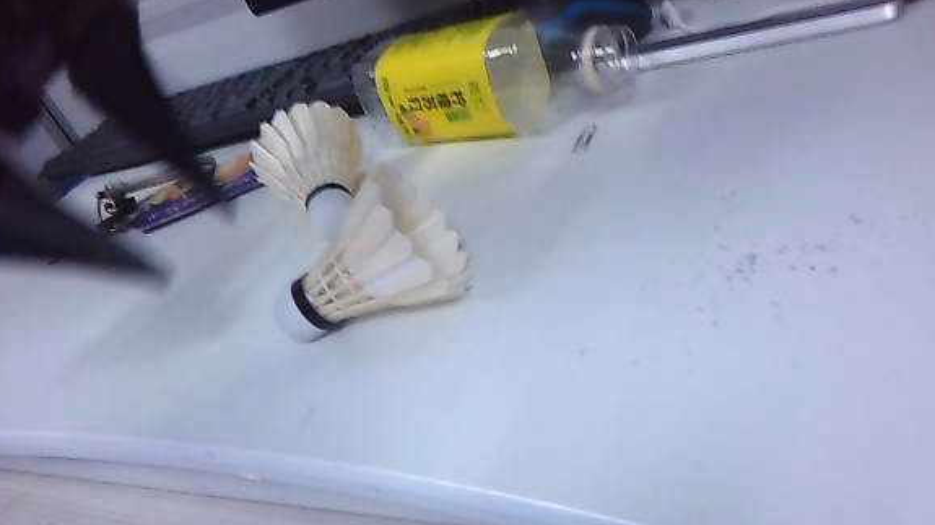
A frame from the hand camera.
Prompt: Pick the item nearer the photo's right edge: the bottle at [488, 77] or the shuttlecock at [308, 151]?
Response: the bottle

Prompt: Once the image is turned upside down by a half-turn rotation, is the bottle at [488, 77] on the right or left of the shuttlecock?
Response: left

